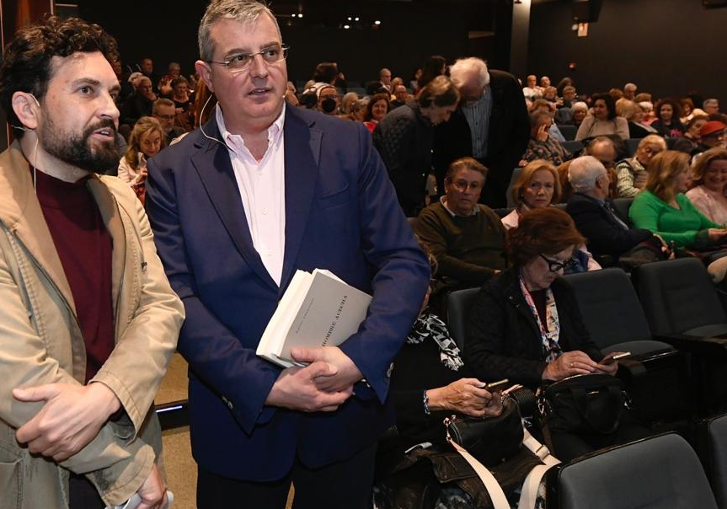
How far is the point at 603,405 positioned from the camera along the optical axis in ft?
7.85

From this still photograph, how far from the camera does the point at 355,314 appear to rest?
1473 millimetres

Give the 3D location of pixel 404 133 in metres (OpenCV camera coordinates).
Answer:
(0.23, -0.67, 3.92)

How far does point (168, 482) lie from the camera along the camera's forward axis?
2674mm

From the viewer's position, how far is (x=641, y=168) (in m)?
5.60

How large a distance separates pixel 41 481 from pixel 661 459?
1297 millimetres

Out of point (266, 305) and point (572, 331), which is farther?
point (572, 331)

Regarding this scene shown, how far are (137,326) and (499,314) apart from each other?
1659mm

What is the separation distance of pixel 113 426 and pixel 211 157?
22.9 inches

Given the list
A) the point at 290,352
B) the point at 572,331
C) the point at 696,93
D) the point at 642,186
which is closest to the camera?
the point at 290,352

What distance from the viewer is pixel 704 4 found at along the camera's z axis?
1352cm

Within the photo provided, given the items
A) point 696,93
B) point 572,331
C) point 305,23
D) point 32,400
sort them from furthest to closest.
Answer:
point 305,23 > point 696,93 > point 572,331 > point 32,400

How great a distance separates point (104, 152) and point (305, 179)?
1.35 feet

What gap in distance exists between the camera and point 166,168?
58.9 inches

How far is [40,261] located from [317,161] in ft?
1.95

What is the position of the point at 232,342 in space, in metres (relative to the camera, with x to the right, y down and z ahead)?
(-0.26, 0.17, 1.38)

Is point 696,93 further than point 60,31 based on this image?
Yes

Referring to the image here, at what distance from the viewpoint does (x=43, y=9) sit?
17.3 feet

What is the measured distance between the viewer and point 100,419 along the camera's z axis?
3.78 feet

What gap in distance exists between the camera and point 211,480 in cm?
149

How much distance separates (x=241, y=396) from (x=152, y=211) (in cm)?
46

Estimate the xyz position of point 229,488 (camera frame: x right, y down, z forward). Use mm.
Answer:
(-278, 484, 1472)

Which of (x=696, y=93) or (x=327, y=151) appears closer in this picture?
(x=327, y=151)
